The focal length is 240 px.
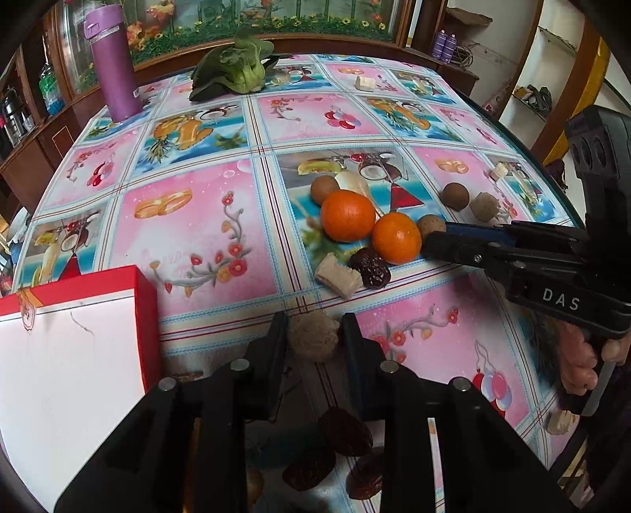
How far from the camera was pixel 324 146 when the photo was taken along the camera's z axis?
0.212 meters

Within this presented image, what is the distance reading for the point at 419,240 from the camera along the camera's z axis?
140mm

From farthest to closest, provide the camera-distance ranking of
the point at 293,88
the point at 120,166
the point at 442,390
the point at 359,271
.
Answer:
the point at 293,88 → the point at 120,166 → the point at 359,271 → the point at 442,390

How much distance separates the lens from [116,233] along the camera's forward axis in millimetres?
148

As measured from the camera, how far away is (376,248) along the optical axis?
141 mm

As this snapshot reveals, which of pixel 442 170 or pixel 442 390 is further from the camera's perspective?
pixel 442 170

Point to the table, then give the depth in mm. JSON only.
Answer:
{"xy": [197, 221], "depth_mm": 158}

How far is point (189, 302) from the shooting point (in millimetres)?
129

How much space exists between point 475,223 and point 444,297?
93mm

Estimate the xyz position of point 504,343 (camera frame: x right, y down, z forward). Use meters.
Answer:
(0.139, 0.061, 0.127)

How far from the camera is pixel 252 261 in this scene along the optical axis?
0.480ft

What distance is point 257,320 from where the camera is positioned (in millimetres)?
128

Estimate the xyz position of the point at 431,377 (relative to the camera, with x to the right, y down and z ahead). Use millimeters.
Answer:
(68, 68, 116)

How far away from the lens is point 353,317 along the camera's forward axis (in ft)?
0.378

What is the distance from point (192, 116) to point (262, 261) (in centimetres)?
24.0

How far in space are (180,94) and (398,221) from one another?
39.7cm

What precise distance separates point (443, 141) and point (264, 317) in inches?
11.76

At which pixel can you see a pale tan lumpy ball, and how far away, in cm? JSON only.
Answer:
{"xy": [314, 340], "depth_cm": 10.7}

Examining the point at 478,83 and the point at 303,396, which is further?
the point at 478,83
